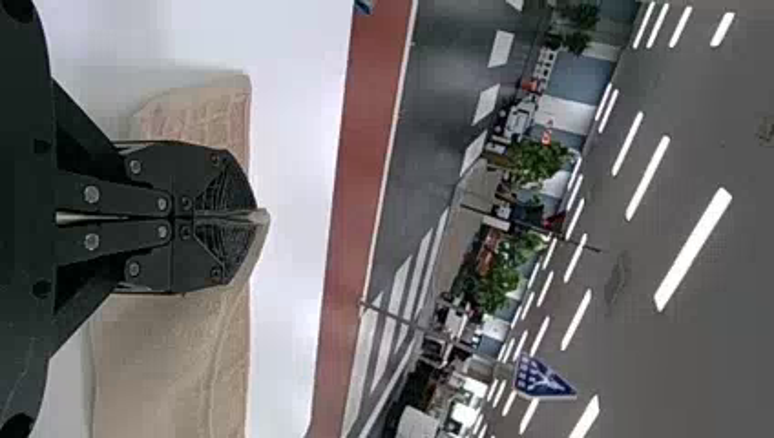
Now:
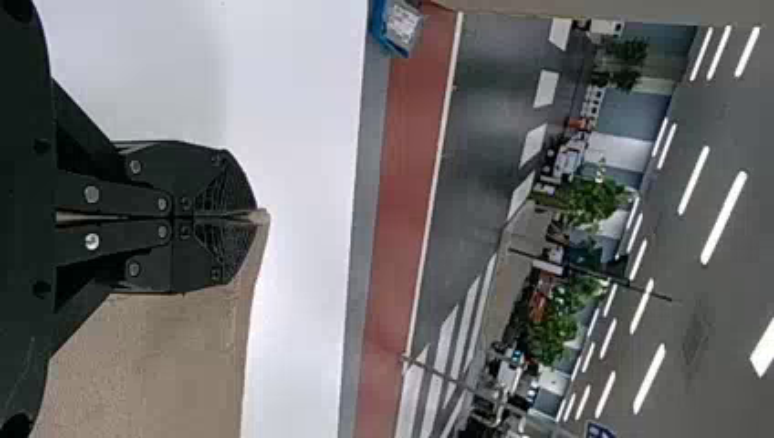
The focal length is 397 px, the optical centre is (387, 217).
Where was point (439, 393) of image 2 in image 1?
[392, 335]
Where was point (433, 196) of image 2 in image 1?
[390, 150]
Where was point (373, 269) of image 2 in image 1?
[333, 218]
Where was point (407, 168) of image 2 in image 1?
[367, 123]
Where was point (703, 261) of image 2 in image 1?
[628, 218]
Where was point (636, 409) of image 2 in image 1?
[563, 347]
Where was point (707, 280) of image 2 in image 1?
[630, 234]
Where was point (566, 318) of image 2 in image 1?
[510, 271]
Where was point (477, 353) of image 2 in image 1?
[427, 301]
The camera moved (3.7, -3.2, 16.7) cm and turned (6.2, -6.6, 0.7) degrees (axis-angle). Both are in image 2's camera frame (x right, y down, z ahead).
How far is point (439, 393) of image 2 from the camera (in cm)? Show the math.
Match in image 1: (392, 335)
Lens distortion: small
Corrected for the turn = (392, 335) rotated by (-6.2, 6.6, -0.7) degrees = (441, 384)
Shift in y = 384 - 393 = -9 px, too small to triangulate
Estimated depth ≈ 548.1 cm
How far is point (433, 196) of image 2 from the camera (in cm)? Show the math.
Match in image 1: (390, 150)
Lens distortion: small
Corrected for the turn = (390, 150) rotated by (-6.2, 6.6, -0.7) degrees = (435, 193)
Shift in y = 193 - 196 = -3 px, too small to triangulate
Estimated depth ≈ 323.0 cm
